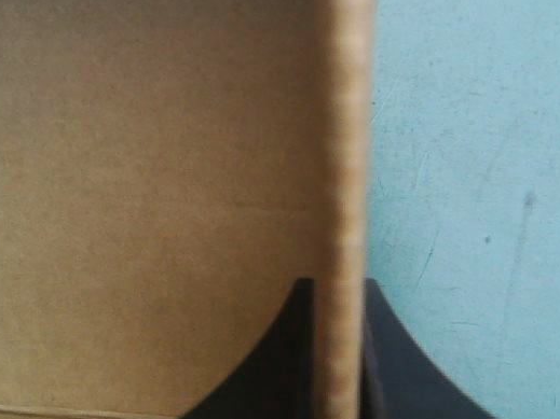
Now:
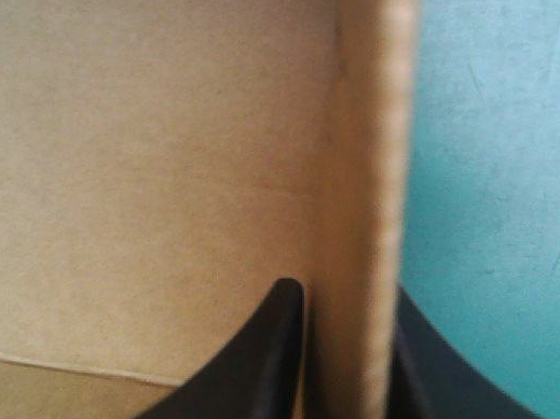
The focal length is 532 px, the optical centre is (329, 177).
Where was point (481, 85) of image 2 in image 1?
[383, 187]
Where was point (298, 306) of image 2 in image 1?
on the gripper
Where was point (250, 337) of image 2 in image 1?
on the gripper
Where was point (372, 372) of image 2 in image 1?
moved
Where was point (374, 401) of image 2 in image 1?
moved
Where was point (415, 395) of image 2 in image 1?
on the gripper
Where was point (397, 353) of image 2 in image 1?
on the gripper
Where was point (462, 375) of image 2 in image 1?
on the gripper
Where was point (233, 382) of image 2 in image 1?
on the gripper
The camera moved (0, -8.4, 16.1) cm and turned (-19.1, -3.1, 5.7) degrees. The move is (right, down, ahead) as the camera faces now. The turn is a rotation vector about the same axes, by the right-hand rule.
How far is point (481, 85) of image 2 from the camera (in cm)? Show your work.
Same point in image 1: (383, 187)
Lens distortion: small
With the camera's turn undone = (383, 187) rotated by (19.1, 3.1, -5.7) degrees = (408, -4)
Shift in y = -4 - 85 = -89 px
Pixels from centre = -4 - 177 = -181 px
Depth = (focal length * move down - pixels from centre * move ahead) / shift = (532 * (-8.4) - (-181) * 16.1) / (-89) = (-4468.8 - (-2914.1)) / (-89) = -1554.7 / (-89) = 17.5 cm
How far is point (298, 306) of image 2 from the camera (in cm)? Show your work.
Same point in image 1: it moves with the camera, so can't triangulate
Estimated depth ~ 10.6 cm
